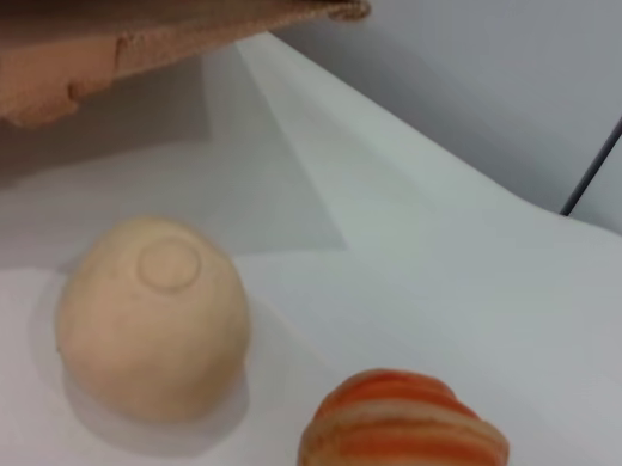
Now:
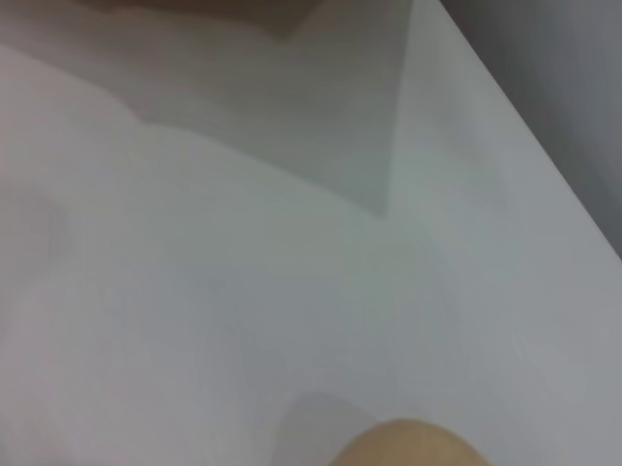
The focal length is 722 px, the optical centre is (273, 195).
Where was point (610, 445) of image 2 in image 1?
[395, 237]
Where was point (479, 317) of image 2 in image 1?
[258, 184]
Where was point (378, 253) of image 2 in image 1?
[156, 166]
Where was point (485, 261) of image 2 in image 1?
[255, 144]
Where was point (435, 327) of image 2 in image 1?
[220, 202]
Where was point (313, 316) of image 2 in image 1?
[106, 226]
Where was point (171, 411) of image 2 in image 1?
out of view
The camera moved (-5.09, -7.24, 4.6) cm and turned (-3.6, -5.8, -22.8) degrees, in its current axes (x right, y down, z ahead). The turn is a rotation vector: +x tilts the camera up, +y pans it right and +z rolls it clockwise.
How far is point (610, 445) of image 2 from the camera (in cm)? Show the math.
Match in image 1: (395, 237)
Lens distortion: small
Without the rotation = (395, 237) rotated by (3.6, 5.8, 22.8) degrees = (452, 252)
Shift in y = 252 − 445 = -193 px
Pixels from centre = 252 − 195 = 57 px
Depth = (focal length × move down − pixels from centre × move ahead) / shift = (722 × (-7.24) − 57 × 4.6) / (-193) = (-5227.28 − 262.2) / (-193) = -5489.48 / (-193) = 28.4 cm
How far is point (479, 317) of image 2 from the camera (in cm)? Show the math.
Match in image 1: (258, 184)
Lens distortion: small
Without the rotation = (258, 184) rotated by (3.6, 5.8, 22.8) degrees = (344, 149)
Shift in y = 149 − 317 = -168 px
Pixels from centre = 149 − 195 = -46 px
Depth = (focal length × move down − pixels from centre × move ahead) / shift = (722 × (-7.24) − (-46) × 4.6) / (-168) = (-5227.28 − (-211.6)) / (-168) = -5015.68 / (-168) = 29.9 cm
